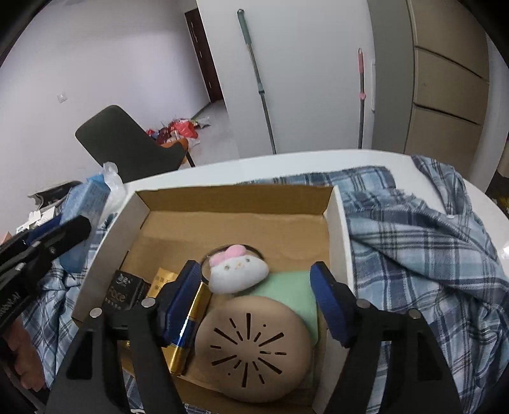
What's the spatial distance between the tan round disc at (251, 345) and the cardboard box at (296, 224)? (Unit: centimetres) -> 12.0 centimetres.
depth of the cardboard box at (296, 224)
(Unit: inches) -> 7.5 inches.
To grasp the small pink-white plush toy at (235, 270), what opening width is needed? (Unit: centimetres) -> 4.2 centimetres.
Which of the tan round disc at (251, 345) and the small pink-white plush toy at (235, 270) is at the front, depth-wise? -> The tan round disc.
